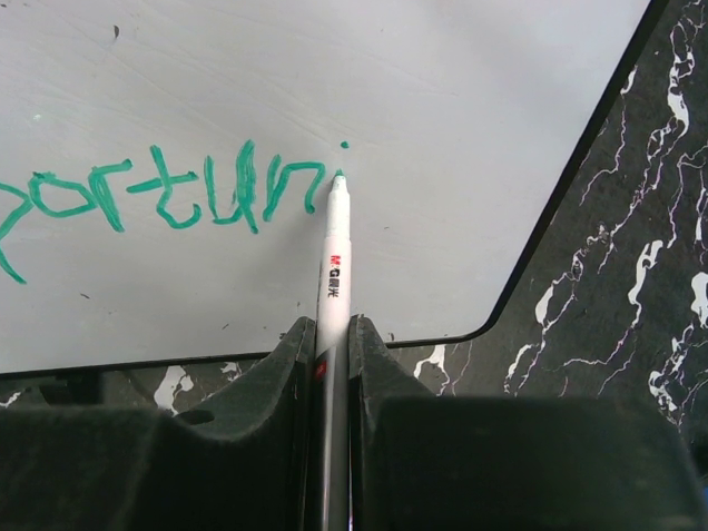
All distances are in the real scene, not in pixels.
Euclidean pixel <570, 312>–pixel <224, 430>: 12.1 inches
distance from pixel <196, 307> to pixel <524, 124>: 6.2 inches
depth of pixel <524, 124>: 6.6 inches
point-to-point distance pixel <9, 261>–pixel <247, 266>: 3.5 inches
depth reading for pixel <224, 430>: 2.5 inches
